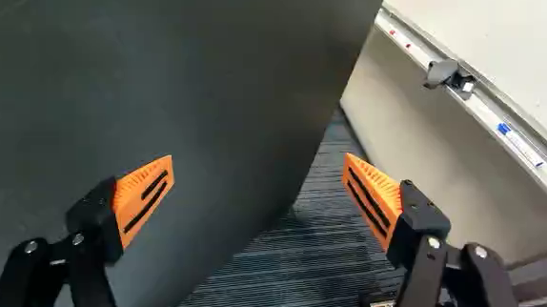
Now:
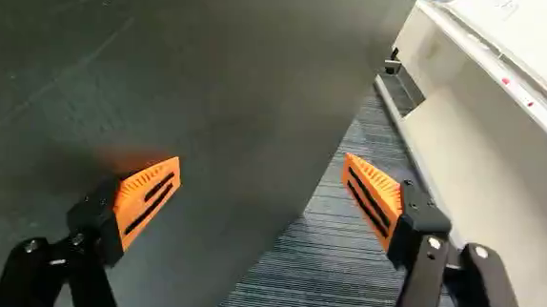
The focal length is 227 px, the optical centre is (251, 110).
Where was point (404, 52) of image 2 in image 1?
hidden
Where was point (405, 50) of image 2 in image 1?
hidden
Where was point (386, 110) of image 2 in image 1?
hidden
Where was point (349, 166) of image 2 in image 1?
on the gripper
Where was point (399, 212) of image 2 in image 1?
on the gripper
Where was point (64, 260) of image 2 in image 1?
on the gripper
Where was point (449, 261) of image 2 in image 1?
on the gripper
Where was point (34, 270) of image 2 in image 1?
on the gripper
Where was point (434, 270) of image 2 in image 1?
on the gripper
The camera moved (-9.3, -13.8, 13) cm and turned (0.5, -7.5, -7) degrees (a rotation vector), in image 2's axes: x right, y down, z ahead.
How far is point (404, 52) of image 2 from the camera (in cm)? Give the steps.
In image 1: hidden, so can't triangulate
Depth ≈ 180.9 cm
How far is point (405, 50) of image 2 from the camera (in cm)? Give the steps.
In image 1: hidden, so can't triangulate
Depth ≈ 180.1 cm
